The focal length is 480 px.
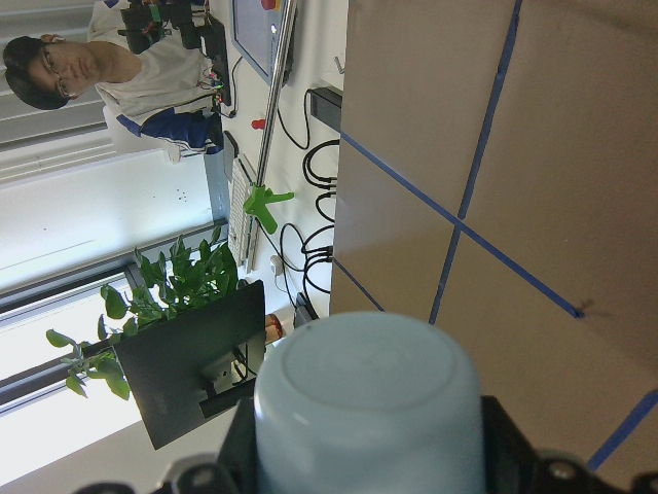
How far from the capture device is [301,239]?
110.3 centimetres

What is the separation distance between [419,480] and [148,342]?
2.934ft

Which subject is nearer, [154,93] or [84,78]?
[84,78]

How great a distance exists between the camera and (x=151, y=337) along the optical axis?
91.1cm

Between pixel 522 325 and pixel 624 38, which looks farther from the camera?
pixel 522 325

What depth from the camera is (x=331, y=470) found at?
0.113 metres

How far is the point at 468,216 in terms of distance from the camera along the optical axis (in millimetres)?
520

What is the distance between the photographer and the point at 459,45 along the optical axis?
1.490ft

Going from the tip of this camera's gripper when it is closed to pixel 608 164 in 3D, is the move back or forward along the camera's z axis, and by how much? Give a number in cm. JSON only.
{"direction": "forward", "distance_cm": 21.0}

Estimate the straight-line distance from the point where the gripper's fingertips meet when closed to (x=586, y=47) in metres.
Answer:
0.334

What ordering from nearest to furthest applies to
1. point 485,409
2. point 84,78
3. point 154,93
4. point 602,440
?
point 485,409 < point 602,440 < point 84,78 < point 154,93

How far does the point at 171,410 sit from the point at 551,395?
876mm

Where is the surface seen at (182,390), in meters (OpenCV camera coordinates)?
(-0.334, 0.323, 1.076)

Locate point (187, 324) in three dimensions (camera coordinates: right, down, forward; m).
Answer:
(-0.286, 0.155, 0.953)

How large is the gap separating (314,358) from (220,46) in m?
1.133

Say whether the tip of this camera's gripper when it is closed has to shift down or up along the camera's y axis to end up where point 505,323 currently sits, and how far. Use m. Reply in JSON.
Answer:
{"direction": "down", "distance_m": 0.027}

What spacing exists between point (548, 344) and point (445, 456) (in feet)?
1.367

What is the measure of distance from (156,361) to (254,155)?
0.529 metres

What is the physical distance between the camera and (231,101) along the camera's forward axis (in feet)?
3.904

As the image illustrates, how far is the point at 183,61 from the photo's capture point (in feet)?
4.653

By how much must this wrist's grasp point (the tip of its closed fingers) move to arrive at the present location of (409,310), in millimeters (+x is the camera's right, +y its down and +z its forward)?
(100, 33, 523)

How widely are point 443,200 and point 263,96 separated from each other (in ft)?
1.967

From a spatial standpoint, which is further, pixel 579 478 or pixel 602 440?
pixel 602 440

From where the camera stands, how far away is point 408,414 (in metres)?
0.116

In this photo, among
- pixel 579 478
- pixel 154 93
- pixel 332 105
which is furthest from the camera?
pixel 154 93

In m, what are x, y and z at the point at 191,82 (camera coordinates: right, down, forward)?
(-0.424, -0.499, 1.454)

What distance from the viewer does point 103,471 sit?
2237 mm
